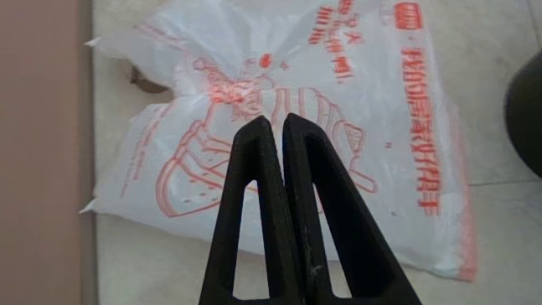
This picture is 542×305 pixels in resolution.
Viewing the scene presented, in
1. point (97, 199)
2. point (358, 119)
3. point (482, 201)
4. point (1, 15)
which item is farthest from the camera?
point (482, 201)

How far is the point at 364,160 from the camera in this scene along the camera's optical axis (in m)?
0.638

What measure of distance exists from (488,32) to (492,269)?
1.108ft

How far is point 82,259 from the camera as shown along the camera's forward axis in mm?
601

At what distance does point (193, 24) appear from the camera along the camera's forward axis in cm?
57.3

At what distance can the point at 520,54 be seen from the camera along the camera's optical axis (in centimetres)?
79.9

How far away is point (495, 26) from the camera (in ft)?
2.664

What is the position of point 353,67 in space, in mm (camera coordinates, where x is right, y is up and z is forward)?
(98, 102, 666)

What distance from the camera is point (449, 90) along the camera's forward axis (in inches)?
30.13

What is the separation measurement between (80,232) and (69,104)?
0.478 ft

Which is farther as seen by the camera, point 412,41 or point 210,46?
point 412,41

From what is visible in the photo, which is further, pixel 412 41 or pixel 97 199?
pixel 412 41

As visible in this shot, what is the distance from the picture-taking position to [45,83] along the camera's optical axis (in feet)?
1.810

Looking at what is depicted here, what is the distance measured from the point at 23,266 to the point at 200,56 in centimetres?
27.2

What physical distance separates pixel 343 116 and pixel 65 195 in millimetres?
319

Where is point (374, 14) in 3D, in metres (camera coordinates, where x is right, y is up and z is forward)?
(0.131, 0.176, 0.710)

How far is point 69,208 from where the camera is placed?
0.576 meters

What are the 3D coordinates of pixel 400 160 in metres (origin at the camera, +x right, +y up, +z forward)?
(0.153, -0.009, 0.666)

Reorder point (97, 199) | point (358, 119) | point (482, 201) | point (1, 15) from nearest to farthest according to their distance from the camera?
point (1, 15)
point (97, 199)
point (358, 119)
point (482, 201)

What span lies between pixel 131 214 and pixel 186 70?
0.165 meters

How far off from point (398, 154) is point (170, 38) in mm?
299

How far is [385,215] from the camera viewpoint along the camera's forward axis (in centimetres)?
62.2

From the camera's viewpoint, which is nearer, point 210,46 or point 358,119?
point 210,46
